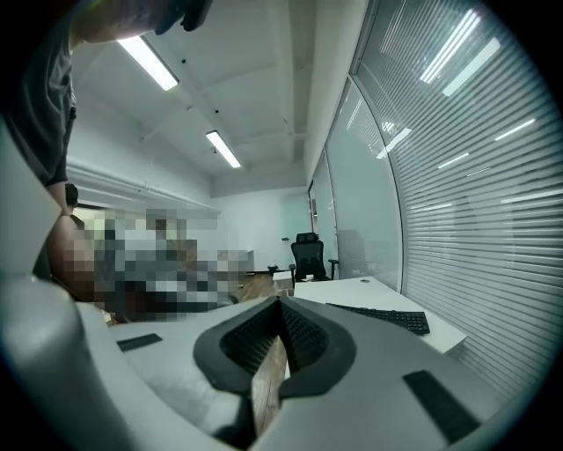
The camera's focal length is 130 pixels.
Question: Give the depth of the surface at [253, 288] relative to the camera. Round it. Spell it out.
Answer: two hundred fifty-nine centimetres

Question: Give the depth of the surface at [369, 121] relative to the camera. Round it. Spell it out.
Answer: sixty-four centimetres

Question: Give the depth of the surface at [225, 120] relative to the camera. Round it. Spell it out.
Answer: one hundred ninety-seven centimetres

